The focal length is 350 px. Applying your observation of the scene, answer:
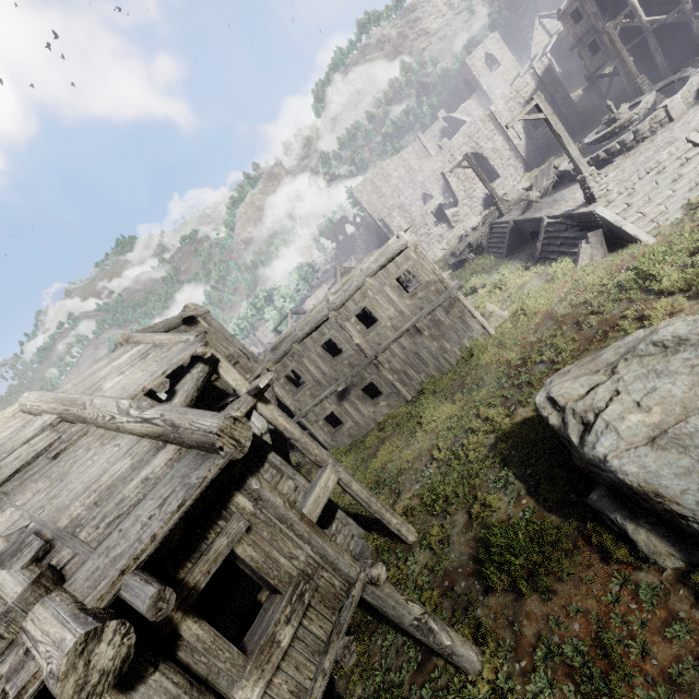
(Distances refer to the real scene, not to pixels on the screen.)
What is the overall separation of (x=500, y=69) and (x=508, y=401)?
64985mm

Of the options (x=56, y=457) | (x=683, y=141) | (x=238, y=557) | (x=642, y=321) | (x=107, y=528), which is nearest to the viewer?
(x=107, y=528)

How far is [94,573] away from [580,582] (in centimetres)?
717

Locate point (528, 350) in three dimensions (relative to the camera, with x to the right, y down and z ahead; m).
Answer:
(6.30, 0.02, 12.33)

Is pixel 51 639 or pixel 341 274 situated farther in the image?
pixel 341 274

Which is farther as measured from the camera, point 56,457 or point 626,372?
point 626,372

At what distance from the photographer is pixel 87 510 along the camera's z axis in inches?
165

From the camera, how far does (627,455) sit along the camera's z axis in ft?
18.0

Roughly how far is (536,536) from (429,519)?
10.4ft

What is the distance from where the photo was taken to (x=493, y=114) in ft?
115

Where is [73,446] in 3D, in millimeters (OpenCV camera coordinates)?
(-4349, 1524, 5512)

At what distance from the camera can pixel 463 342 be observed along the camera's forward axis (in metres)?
15.2

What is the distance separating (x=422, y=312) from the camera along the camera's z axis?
48.9ft

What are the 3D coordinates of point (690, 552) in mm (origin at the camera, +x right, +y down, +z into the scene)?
(5066, 3007, 5188)

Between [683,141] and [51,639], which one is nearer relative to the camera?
[51,639]

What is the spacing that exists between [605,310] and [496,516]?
7.50 meters

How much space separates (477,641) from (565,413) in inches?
178

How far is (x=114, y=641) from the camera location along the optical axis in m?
2.90

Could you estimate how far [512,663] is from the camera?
5.80 meters

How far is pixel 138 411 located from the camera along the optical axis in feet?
17.6

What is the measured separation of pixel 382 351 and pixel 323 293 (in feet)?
173

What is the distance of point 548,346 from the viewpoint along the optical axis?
11719 millimetres

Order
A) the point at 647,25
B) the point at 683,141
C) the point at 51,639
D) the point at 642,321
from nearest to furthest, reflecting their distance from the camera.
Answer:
the point at 51,639
the point at 642,321
the point at 683,141
the point at 647,25
